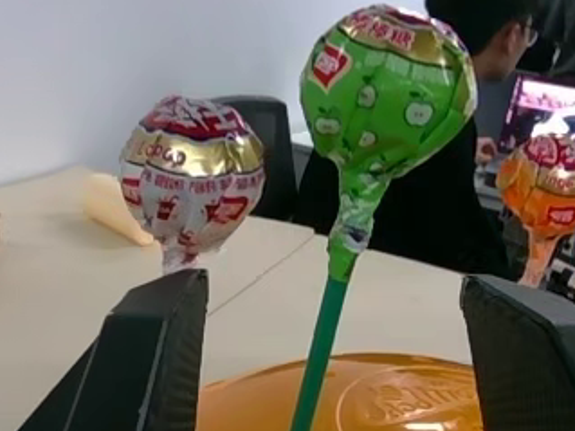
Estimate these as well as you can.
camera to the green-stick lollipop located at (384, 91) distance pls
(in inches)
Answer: 6
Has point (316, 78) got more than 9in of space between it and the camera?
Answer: Nope.
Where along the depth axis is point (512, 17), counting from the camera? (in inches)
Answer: 40
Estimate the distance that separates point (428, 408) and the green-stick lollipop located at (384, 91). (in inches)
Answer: 3
